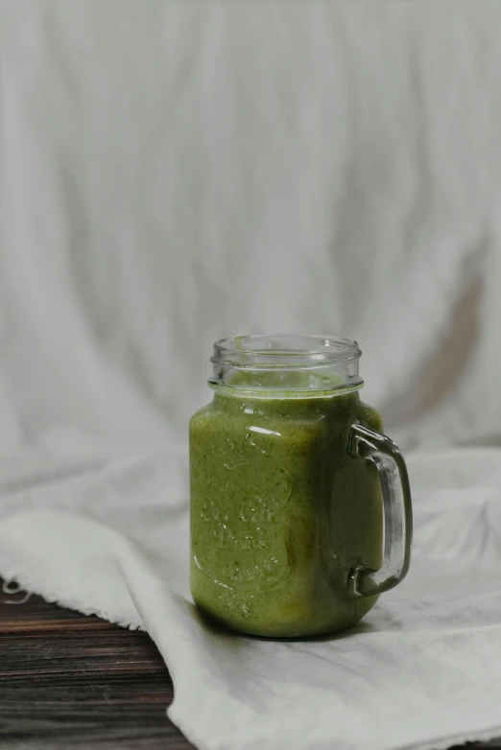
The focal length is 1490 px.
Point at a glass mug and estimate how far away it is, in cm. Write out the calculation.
Position in the image: (294, 491)
Edge pixels: (282, 336), (302, 635)
Size in pixels = sqrt((302 - 282)**2 + (635 - 336)**2) = 300 px
True size ~ 13.4 cm
Distance from the camera = focal length * true size / size in pixels = 1490 * 13.4 / 300 = 66.6 cm
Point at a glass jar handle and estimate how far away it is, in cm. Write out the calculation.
Position in the image: (392, 511)
Edge pixels: (380, 433), (388, 590)
Size in pixels = sqrt((388 - 380)**2 + (590 - 433)**2) = 157 px
True size ~ 7.0 cm
Distance from the camera = focal length * true size / size in pixels = 1490 * 7.0 / 157 = 66.4 cm
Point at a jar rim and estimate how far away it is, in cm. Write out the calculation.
Position in the image: (284, 351)
Edge pixels: (215, 351), (359, 349)
Size in pixels = sqrt((359 - 215)**2 + (351 - 349)**2) = 144 px
True size ~ 6.8 cm
Distance from the camera = focal length * true size / size in pixels = 1490 * 6.8 / 144 = 70.4 cm
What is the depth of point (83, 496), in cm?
90.9
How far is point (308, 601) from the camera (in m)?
0.66
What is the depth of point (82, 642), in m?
0.69
